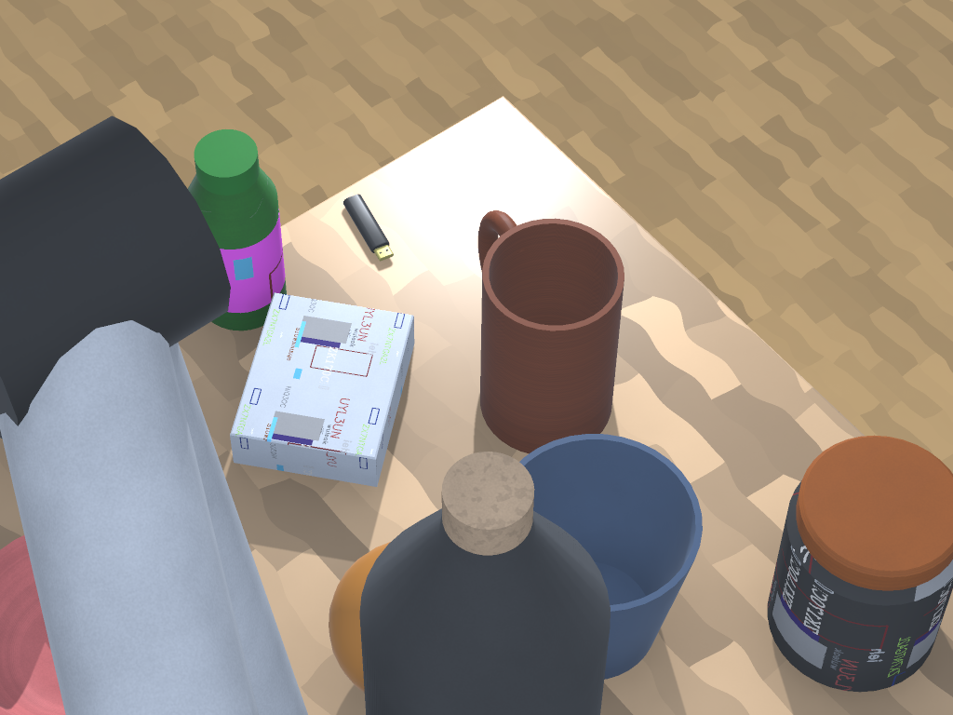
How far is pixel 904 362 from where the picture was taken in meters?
2.329

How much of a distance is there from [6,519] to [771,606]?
362 mm

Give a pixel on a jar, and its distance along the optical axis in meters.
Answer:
(865, 564), 0.987 meters

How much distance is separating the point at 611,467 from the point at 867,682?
15.0 centimetres

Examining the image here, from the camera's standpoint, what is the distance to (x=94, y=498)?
631mm

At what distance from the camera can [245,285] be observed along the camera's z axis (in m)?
1.155

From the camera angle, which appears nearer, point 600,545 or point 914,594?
point 914,594

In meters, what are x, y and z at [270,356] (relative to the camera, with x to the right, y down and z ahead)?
(-0.100, -0.001, 1.144)

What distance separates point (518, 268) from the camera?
43.96 inches

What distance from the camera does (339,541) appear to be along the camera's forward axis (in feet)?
3.650

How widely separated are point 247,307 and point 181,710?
1.840 feet

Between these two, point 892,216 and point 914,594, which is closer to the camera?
point 914,594

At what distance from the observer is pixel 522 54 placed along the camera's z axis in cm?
256.8

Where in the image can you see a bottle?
(241,223)

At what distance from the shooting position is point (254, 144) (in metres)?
1.112

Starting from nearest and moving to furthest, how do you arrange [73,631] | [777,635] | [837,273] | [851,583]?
[73,631], [851,583], [777,635], [837,273]

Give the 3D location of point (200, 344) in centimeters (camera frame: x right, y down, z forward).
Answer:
(-13.8, -0.7, 118.0)

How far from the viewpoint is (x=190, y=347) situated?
3.865 feet

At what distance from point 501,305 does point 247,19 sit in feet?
5.214
